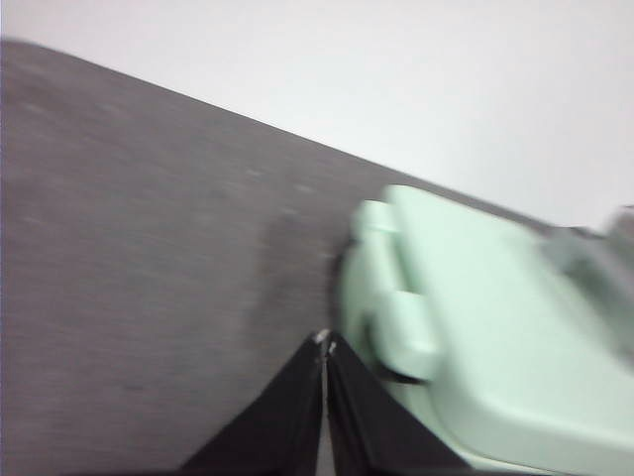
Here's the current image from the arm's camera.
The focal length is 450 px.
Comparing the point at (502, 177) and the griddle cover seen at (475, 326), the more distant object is the point at (502, 177).
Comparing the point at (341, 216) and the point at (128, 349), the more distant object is the point at (341, 216).
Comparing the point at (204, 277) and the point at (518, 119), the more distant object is the point at (518, 119).
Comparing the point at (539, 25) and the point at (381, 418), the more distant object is the point at (539, 25).
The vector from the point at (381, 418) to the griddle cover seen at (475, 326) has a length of 19.1 cm.
